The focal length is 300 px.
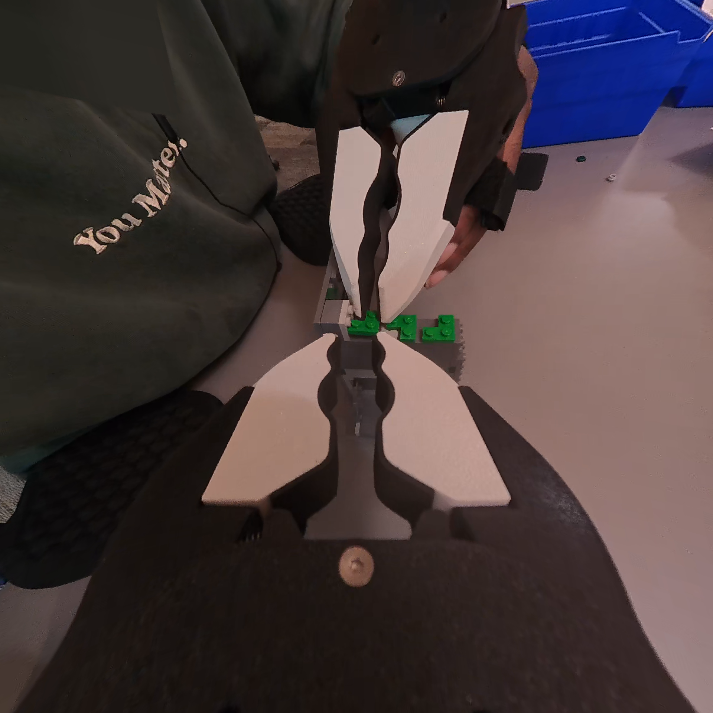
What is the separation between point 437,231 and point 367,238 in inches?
1.44

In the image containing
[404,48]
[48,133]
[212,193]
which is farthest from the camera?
[212,193]

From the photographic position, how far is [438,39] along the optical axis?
0.118 metres

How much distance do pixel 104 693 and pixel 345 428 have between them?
22.0 centimetres

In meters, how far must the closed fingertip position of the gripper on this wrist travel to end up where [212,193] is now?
0.242

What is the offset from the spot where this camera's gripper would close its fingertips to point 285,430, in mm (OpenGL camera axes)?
(-19, -28, 64)

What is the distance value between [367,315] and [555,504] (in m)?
0.117

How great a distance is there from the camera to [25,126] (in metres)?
0.172

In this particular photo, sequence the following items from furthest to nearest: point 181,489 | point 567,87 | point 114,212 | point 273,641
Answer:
point 567,87
point 114,212
point 181,489
point 273,641

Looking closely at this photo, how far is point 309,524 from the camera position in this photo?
0.222 meters

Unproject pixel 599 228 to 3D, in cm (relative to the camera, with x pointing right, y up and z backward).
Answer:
(26.3, 13.8, -32.4)

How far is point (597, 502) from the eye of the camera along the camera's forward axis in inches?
7.85

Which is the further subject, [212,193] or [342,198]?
[212,193]

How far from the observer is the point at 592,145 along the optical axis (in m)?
0.403

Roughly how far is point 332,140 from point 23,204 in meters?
0.192

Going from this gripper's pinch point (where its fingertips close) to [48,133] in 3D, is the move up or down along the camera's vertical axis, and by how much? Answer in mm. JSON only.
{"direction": "up", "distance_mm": 125}

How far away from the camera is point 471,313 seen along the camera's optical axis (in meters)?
0.295

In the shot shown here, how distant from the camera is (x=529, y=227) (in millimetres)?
343

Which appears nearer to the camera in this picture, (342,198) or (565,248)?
(342,198)

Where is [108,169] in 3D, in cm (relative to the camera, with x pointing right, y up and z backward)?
(-17.0, 12.8, -20.5)

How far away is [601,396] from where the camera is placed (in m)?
0.234

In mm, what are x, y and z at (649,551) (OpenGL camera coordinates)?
(179, -119, -183)

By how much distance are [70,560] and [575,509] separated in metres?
0.320

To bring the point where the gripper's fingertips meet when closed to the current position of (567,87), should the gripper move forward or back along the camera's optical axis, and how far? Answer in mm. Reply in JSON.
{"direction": "forward", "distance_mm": 211}

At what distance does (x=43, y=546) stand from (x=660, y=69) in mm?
747

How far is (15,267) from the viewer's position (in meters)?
0.186

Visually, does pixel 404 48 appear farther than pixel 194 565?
Yes
